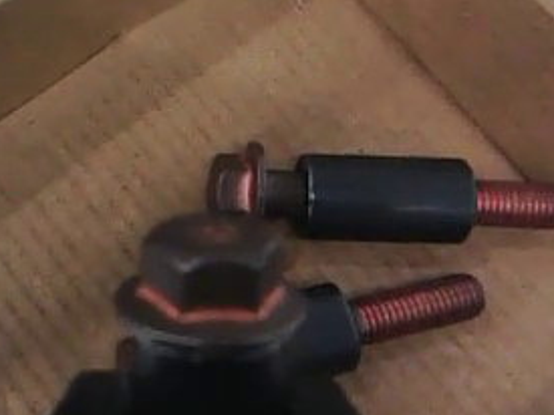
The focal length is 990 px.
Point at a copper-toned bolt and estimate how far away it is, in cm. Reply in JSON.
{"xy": [337, 196], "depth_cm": 19.7}
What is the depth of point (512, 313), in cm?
20.8
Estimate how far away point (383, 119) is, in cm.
21.9
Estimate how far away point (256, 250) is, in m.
0.10
